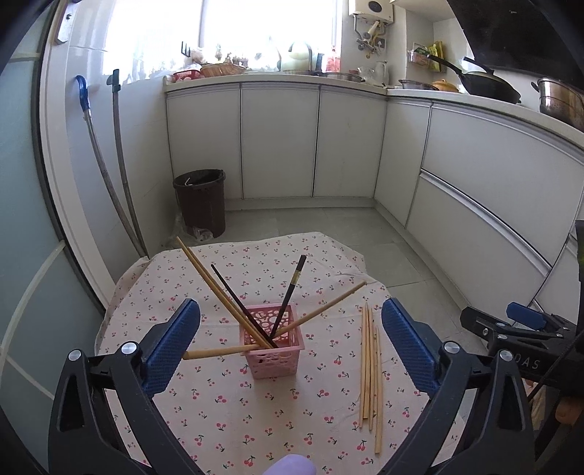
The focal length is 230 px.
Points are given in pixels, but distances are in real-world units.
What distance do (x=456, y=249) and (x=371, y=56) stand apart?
1.560 m

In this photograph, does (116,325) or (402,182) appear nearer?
(116,325)

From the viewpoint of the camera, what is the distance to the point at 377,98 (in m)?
1.006

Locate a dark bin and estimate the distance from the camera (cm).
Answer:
(201, 203), 93.0 cm

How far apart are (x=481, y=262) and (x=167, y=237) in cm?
134.4

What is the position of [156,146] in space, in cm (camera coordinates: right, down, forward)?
(-64.0, -43.4, 85.8)

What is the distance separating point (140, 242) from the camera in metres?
0.637

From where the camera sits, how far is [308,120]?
3.439 ft

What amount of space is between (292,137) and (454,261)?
96.1 cm

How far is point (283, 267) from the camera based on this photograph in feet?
1.666

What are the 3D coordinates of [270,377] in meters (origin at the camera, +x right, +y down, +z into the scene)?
(-0.034, 0.213, 0.297)

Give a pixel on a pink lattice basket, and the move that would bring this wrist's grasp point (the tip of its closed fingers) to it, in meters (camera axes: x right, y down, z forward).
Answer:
(273, 342), offset (-0.027, 0.113, 0.165)

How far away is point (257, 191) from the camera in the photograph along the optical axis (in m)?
1.239

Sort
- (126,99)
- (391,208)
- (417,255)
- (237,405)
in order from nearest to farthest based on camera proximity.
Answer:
1. (237,405)
2. (126,99)
3. (417,255)
4. (391,208)

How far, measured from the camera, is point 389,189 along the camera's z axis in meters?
1.161

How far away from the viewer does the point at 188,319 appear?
0.308ft

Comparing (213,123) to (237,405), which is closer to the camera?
(237,405)

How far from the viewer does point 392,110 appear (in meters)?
0.998

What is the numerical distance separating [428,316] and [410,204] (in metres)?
0.549

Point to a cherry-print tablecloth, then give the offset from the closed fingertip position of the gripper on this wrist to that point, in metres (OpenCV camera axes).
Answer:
(226,402), offset (-0.095, 0.204, 0.124)
